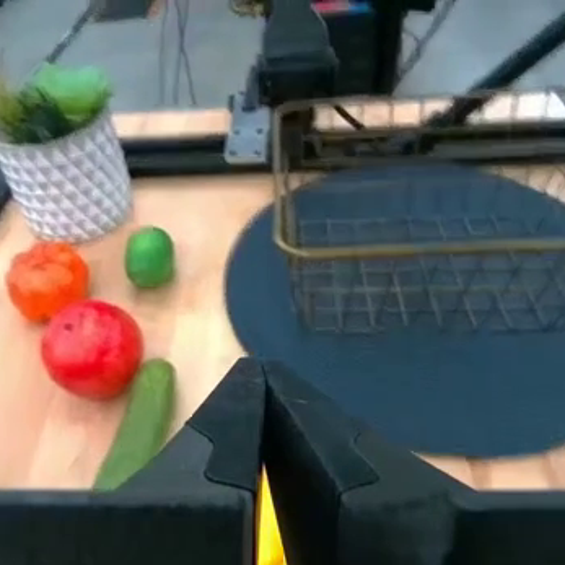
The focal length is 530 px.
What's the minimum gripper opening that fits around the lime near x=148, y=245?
46 mm
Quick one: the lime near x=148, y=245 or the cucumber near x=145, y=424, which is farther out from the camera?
The lime
